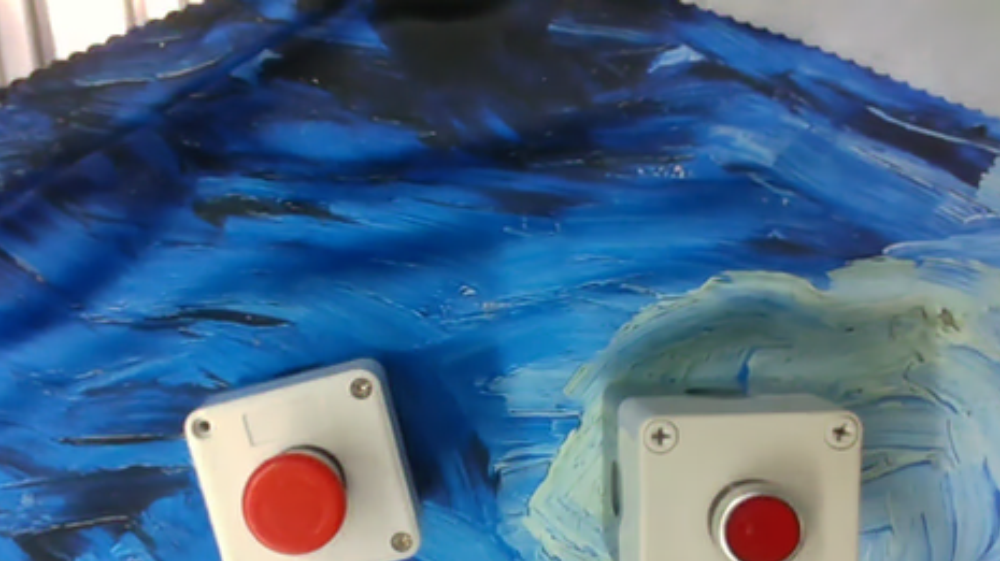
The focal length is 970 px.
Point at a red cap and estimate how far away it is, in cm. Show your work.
Location: (295, 491)
Endpoints: (294, 450), (294, 553)
Size in the image = 553 - 450 = 103 px
Real size ≈ 3.4 cm
Depth = focal length · real size / size in the image = 970 · 3.4 / 103 = 32.0 cm
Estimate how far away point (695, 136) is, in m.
0.391
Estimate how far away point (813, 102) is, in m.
0.390
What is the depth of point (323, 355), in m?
0.409
